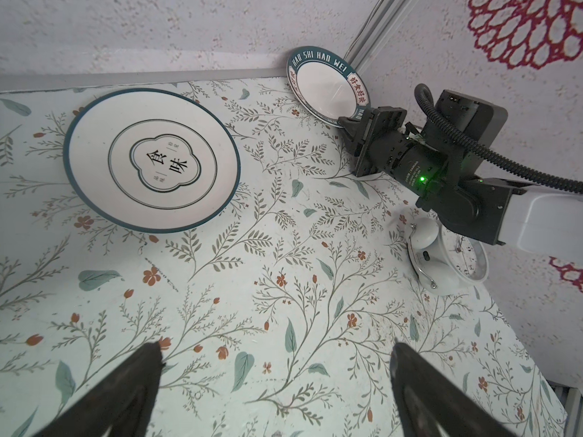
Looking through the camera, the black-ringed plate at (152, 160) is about 27.4 cm away.
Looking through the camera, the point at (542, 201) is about 23.5 cm away.
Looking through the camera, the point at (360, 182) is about 43.1 cm away.
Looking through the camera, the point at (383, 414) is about 29.4 cm away.
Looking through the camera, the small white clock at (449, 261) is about 37.0 cm away.
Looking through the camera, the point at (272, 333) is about 26.9 cm away.
